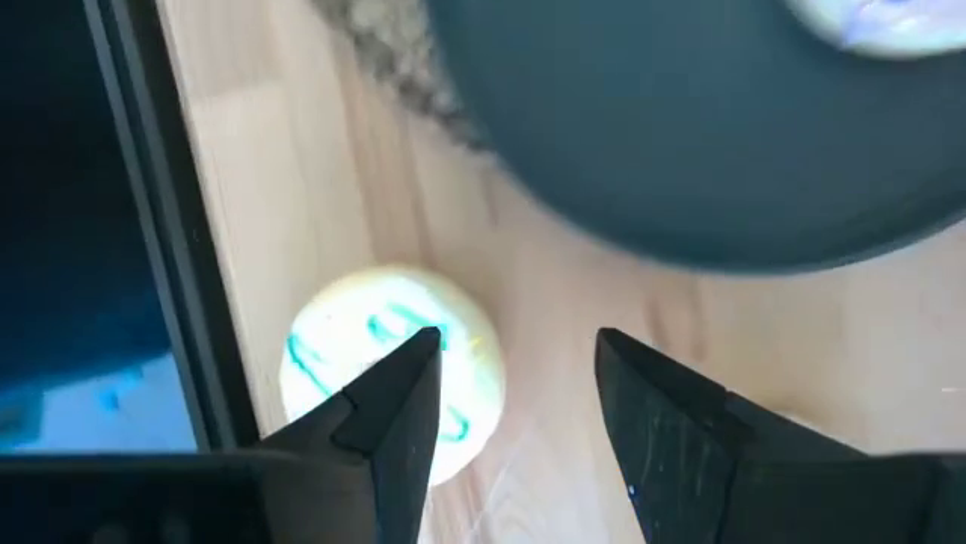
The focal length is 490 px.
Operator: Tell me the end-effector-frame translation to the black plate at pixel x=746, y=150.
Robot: 7.2cm right, 3.8cm up, 6.1cm forward
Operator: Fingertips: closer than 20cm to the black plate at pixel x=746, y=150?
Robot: Yes
